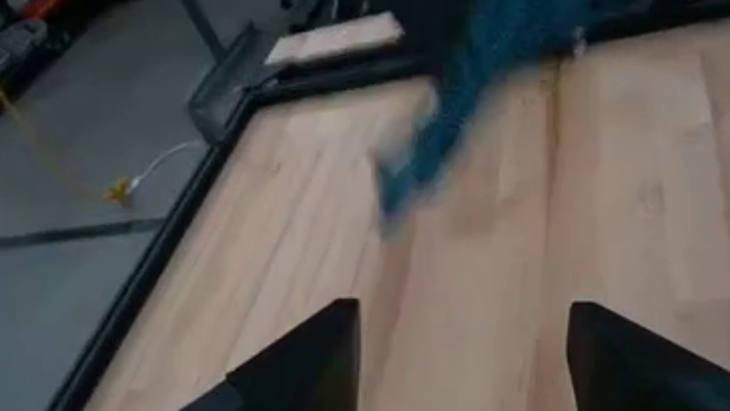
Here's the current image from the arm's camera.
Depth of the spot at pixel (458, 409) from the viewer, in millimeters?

428

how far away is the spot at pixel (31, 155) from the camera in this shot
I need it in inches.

145.9

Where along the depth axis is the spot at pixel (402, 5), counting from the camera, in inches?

7.4

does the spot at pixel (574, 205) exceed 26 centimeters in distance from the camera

Yes

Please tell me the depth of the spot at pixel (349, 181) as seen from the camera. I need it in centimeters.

68.3

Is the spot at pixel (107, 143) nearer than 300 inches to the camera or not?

Yes

